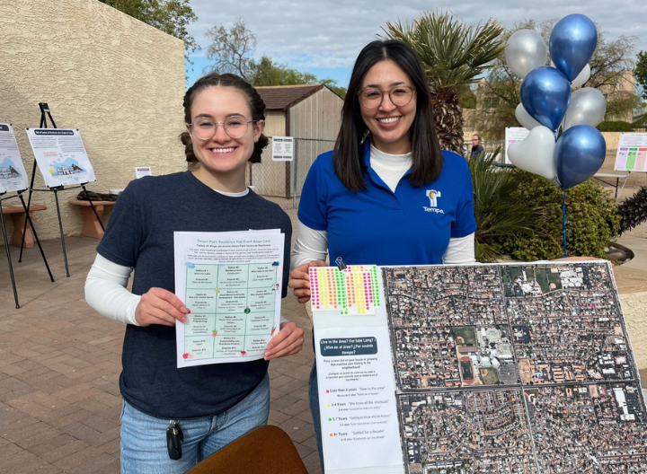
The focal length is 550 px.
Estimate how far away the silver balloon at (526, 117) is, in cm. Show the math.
Opposite edges: (519, 103), (540, 125)
Actual size ≈ 32.9 cm
Size in pixels = √((540 − 519)² + (125 − 103)²) = 30 px
Distance from the camera = focal length × actual size ÷ size in pixels = 550 × 32.9 ÷ 30 = 603.2 cm
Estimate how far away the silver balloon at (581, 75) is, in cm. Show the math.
Opposite edges: (590, 66), (572, 88)
Actual size ≈ 30.0 cm
Size in pixels = √((590 − 572)² + (88 − 66)²) = 28 px
Distance from the camera = focal length × actual size ÷ size in pixels = 550 × 30.0 ÷ 28 = 589.3 cm
